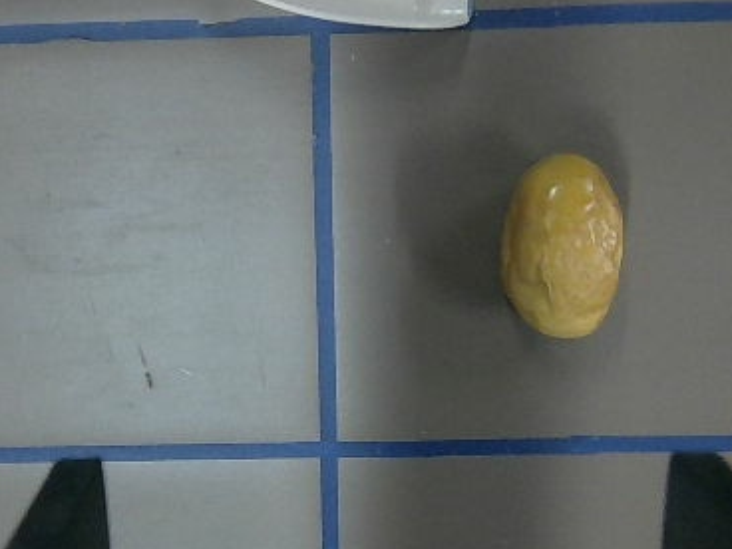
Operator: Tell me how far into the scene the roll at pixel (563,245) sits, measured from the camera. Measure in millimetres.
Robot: 442 mm or so.
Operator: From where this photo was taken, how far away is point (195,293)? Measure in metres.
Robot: I'd estimate 0.504 m.
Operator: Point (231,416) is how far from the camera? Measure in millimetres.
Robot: 513 mm or so.
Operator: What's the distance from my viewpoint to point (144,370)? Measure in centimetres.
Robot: Maybe 50.9 cm.
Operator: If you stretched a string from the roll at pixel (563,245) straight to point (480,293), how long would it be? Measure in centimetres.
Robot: My estimate is 7.6 cm.
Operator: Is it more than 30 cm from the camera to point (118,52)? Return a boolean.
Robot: true
